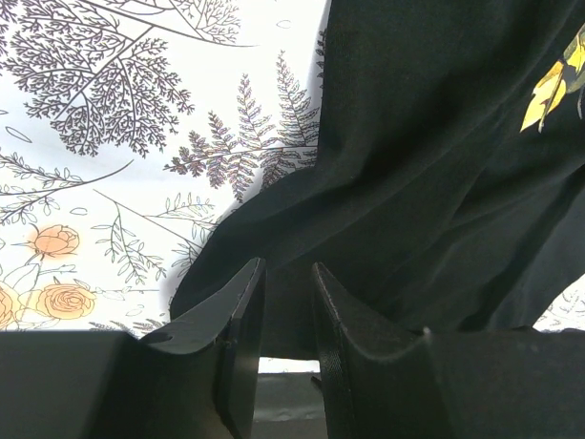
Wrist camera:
range to the spot at pixel (573, 179) (mm) = 240
d(the spot at pixel (386, 49), the spot at pixel (326, 214)) (mm) = 81
range to the spot at pixel (410, 190) (mm) = 203
measured depth of the spot at pixel (326, 214) (mm) = 193
